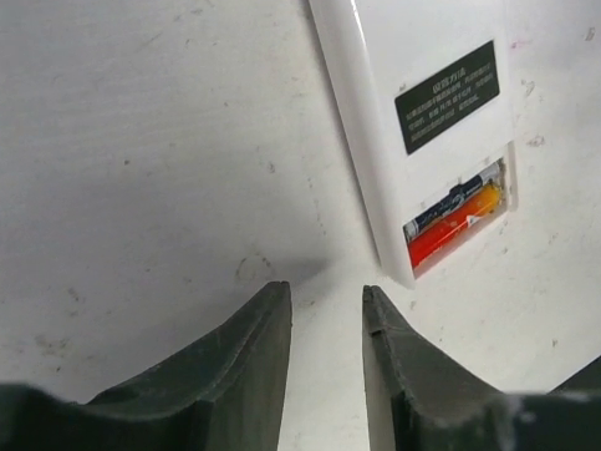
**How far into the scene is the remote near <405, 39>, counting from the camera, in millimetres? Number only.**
129

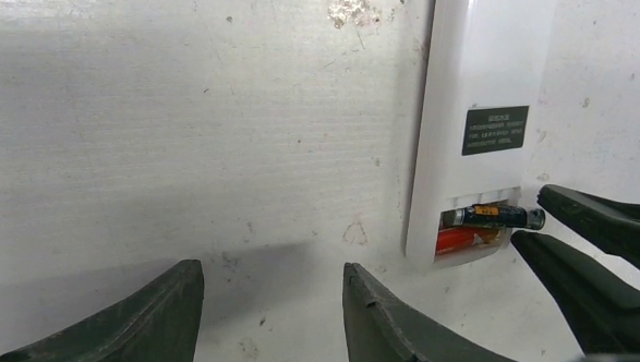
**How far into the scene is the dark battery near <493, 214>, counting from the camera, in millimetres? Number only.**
202

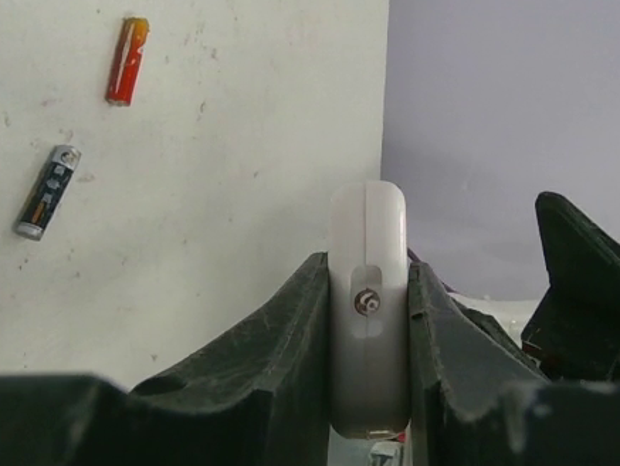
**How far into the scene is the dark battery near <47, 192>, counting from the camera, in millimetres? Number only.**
274

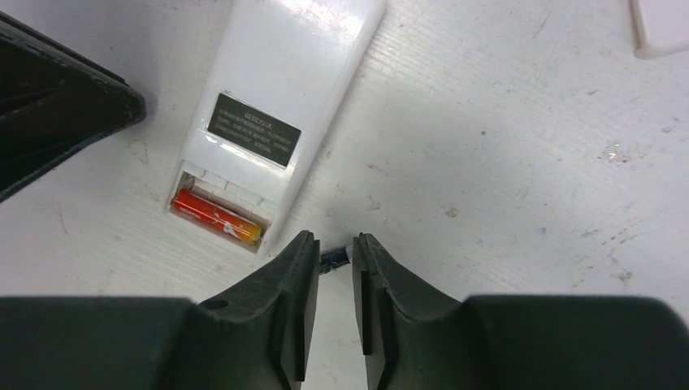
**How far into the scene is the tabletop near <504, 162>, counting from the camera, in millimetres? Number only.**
160

